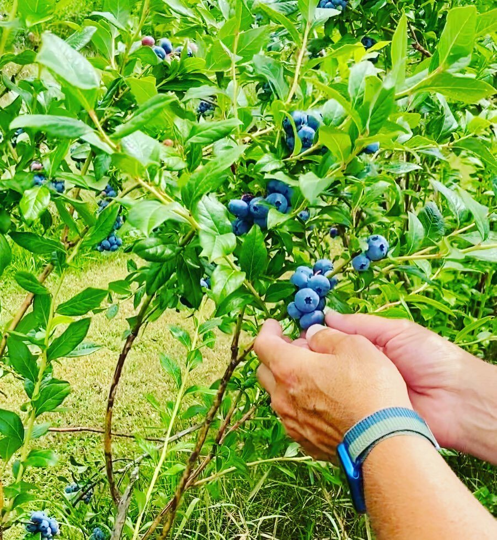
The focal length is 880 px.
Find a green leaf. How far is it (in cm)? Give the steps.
Pixel: (52, 125)
Opposite edges: (12, 121), (92, 130)
Apparent size = sqrt((92 - 12)^2 + (130 - 121)^2) = 81 px
True size ≈ 4.2 cm
Depth = focal length * true size / apparent size = 880 * 4.2 / 81 = 45.6 cm
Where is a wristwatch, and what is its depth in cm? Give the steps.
Pixel: (370, 438)
Opposite edges: (345, 475), (410, 409)
Apparent size = sqrt((410 - 345)^2 + (475 - 409)^2) = 93 px
True size ≈ 6.2 cm
Depth = focal length * true size / apparent size = 880 * 6.2 / 93 = 58.7 cm
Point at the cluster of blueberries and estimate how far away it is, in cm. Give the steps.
Pixel: (262, 207)
Opposite edges: (231, 222), (293, 193)
Apparent size = sqrt((293 - 231)^2 + (222 - 193)^2) = 68 px
True size ≈ 4.6 cm
Depth = focal length * true size / apparent size = 880 * 4.6 / 68 = 59.5 cm
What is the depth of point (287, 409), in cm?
66.4
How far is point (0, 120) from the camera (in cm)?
62.0
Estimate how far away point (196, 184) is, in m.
0.531
